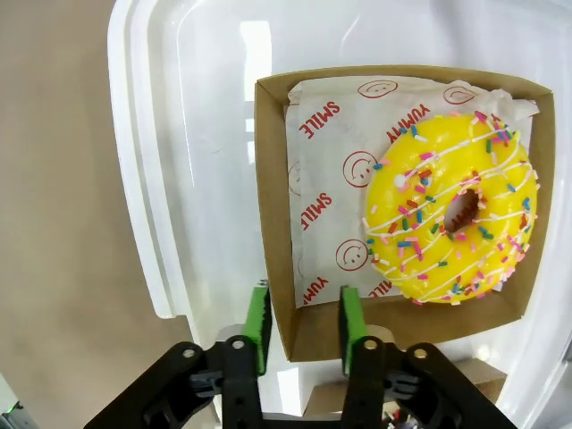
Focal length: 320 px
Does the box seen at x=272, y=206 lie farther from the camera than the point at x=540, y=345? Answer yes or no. no
